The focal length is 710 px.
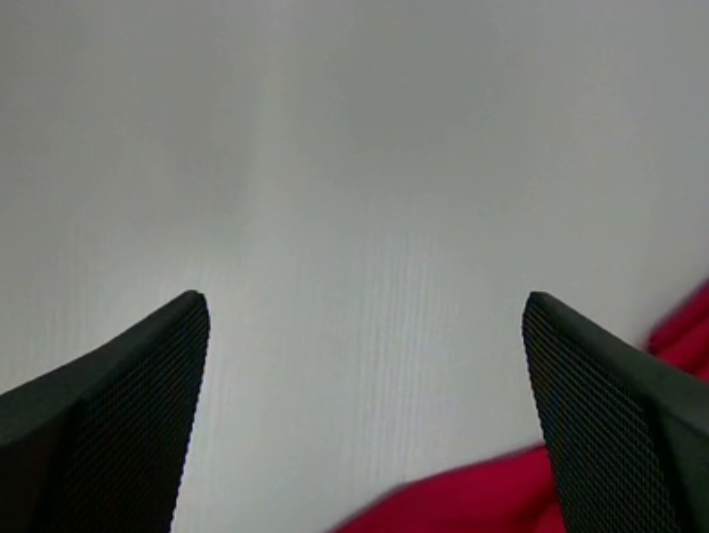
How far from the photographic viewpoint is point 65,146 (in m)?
0.356

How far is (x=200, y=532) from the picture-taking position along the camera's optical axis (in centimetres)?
40.6

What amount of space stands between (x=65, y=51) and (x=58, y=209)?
0.079 meters

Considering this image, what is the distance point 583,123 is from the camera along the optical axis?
0.444 meters

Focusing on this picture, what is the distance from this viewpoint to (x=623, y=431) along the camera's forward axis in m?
0.099

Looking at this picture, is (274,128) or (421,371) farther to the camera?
(421,371)

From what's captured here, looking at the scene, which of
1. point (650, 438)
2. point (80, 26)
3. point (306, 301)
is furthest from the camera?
point (306, 301)

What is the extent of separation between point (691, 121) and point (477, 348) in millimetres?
216

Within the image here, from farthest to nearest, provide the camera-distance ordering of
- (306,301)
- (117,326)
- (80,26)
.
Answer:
(306,301) → (117,326) → (80,26)

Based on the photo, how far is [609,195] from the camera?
457 millimetres

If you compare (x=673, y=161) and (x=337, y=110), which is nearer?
(x=337, y=110)

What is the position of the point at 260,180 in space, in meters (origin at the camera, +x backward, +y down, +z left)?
(-0.387, -0.047, 0.051)

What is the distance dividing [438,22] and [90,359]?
346 mm

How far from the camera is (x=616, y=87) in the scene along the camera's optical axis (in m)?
0.447

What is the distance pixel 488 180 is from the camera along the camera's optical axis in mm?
429

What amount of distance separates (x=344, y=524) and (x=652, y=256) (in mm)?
267

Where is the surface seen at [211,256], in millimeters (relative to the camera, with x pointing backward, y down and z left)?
(-386, -6, 77)

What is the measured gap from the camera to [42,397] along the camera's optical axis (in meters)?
0.095

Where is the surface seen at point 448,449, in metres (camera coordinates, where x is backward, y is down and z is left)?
(-0.446, 0.114, -0.059)

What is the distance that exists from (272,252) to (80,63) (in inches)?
5.45

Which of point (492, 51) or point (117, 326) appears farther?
point (492, 51)

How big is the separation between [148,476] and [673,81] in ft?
1.484

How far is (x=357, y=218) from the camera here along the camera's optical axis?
407mm
